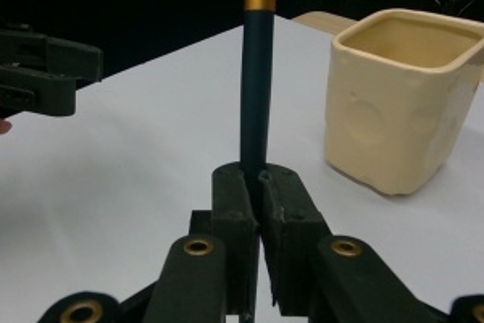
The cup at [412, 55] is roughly 10 cm across.
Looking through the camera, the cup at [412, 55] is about 27 cm away.
